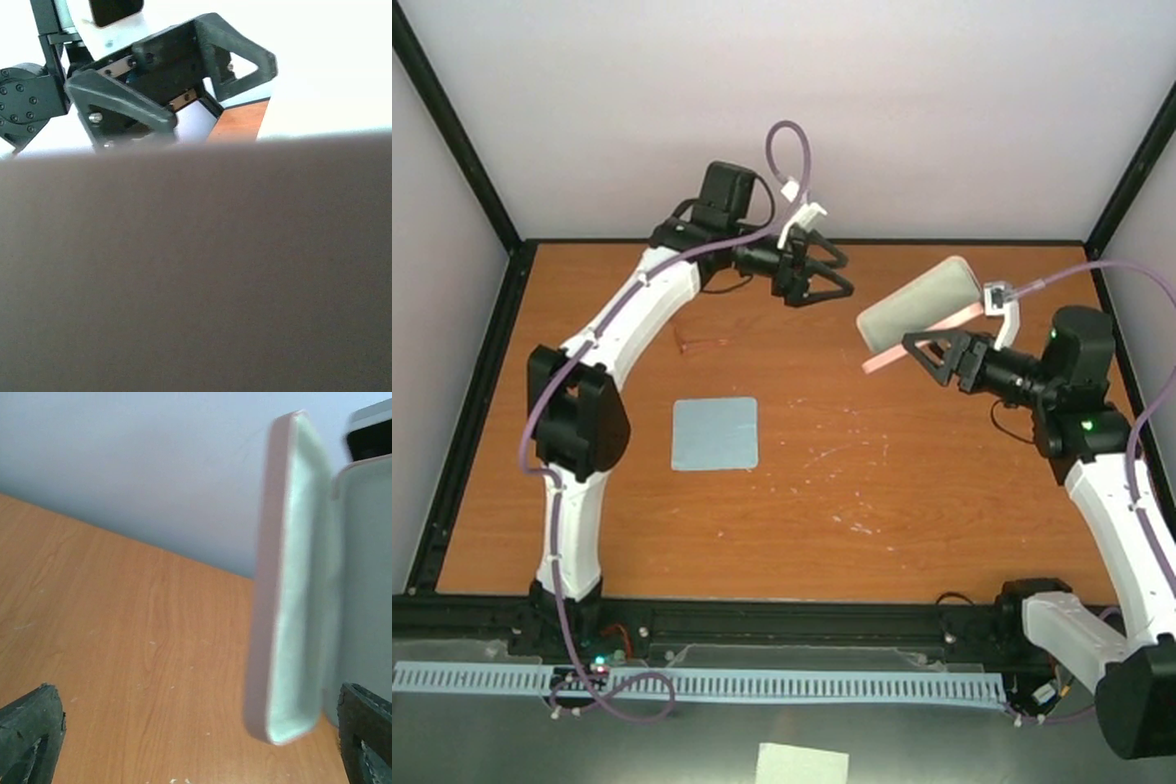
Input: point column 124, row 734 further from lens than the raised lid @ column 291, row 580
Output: yep
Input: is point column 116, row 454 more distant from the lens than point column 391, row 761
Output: yep
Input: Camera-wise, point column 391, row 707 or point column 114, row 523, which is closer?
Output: point column 391, row 707
